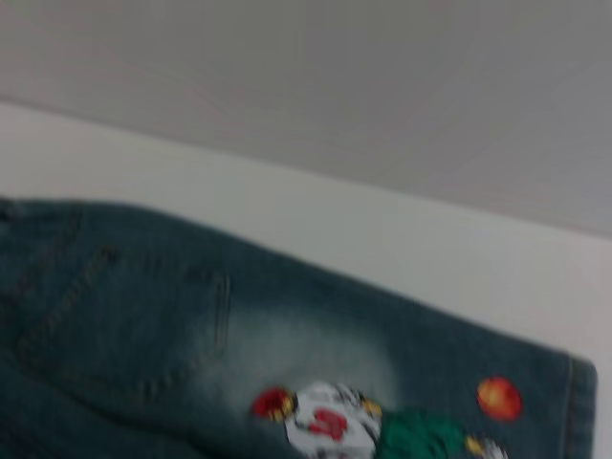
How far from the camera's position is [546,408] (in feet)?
1.213

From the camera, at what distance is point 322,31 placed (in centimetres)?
40.8

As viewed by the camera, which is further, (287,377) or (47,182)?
(47,182)

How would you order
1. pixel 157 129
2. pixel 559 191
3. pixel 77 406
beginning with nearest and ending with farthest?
pixel 77 406 < pixel 559 191 < pixel 157 129

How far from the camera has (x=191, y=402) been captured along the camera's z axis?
1.245ft

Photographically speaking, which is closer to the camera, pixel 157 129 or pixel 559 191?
pixel 559 191

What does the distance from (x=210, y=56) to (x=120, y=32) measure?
0.080 metres

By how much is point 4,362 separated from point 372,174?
317mm

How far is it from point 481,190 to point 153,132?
1.042ft

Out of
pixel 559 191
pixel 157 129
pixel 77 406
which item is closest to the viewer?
pixel 77 406

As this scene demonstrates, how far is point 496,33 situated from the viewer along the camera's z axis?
368 mm

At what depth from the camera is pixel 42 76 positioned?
1.835 ft

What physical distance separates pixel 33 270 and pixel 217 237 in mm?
144

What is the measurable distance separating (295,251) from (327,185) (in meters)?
0.084

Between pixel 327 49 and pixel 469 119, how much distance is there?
0.115 m

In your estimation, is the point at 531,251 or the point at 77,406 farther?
the point at 531,251

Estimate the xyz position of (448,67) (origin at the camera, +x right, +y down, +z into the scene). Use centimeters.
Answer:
(9.2, -11.2, 39.8)

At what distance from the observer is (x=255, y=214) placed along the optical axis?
50.6 centimetres

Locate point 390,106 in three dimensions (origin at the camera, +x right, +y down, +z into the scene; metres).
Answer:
(0.059, -0.095, 0.442)

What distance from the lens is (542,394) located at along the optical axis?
376 mm

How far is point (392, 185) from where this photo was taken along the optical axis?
20.26 inches

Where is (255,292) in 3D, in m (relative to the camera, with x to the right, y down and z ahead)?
(-0.043, 0.047, 0.441)

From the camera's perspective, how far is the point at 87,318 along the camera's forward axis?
1.406 feet
